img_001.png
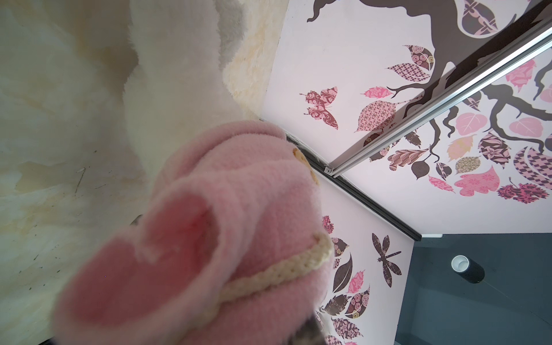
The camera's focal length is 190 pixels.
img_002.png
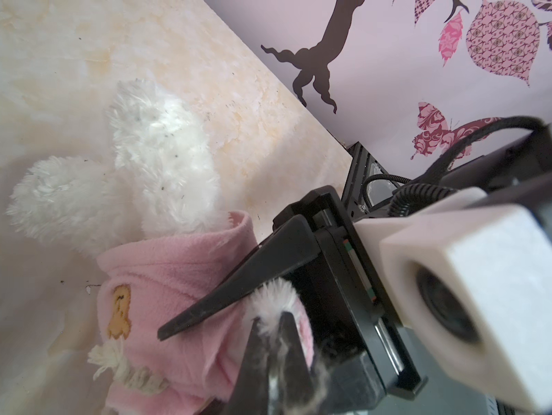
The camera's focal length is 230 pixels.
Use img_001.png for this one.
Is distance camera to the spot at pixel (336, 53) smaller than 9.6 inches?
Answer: no
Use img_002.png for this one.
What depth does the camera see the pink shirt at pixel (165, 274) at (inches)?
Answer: about 5.1 inches
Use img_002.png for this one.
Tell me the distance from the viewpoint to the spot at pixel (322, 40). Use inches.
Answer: about 20.8 inches
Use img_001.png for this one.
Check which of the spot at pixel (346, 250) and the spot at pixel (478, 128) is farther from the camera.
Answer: the spot at pixel (346, 250)
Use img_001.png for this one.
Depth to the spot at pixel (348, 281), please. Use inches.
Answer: about 31.8 inches
